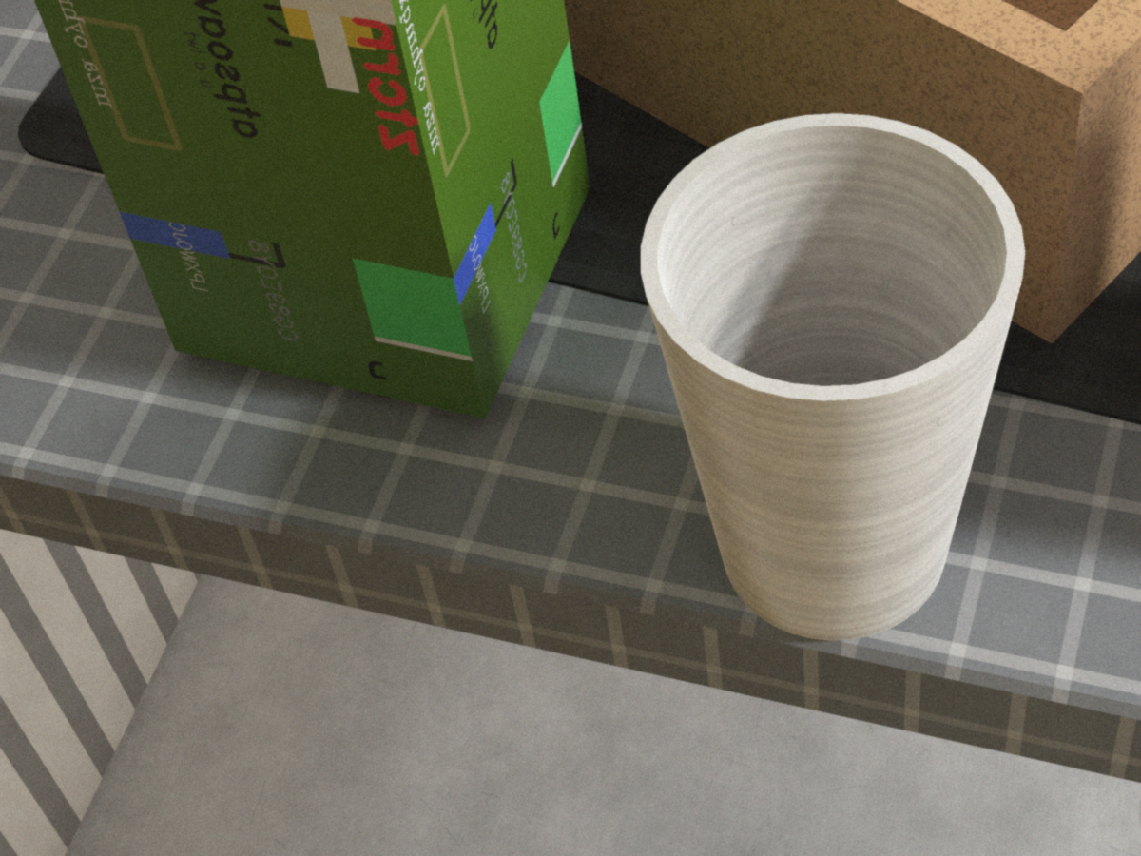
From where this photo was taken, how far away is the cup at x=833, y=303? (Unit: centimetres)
About 41.3 centimetres.
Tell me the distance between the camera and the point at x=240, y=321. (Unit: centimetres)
About 46.4 centimetres.
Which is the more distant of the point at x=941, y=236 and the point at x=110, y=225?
The point at x=110, y=225.
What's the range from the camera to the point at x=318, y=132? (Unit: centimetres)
About 40.2 centimetres.
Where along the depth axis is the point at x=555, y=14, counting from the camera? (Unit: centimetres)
About 45.1 centimetres.
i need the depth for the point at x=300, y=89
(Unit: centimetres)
About 39.4 centimetres.
